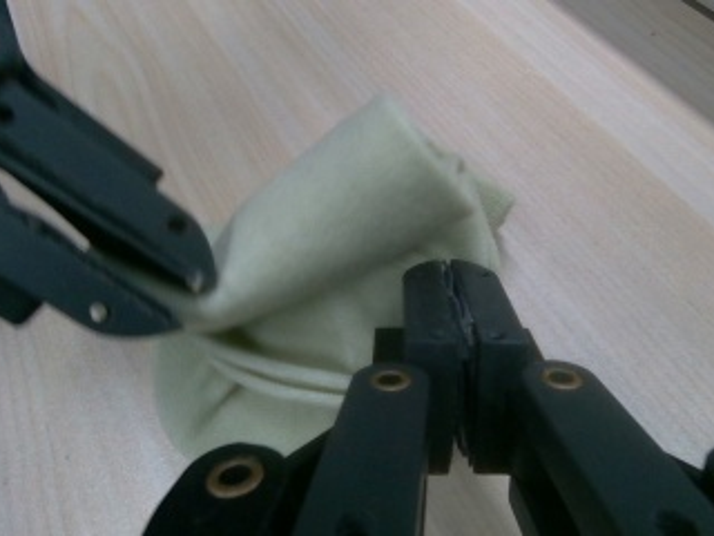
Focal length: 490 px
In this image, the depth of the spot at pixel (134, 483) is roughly 12.1 centimetres.
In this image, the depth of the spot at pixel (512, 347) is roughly 6.4 centimetres.
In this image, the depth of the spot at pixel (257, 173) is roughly 15.6 centimetres.
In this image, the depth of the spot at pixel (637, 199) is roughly 12.6 centimetres.
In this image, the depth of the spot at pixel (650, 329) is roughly 11.1 centimetres.
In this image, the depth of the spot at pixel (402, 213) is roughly 7.1 centimetres.
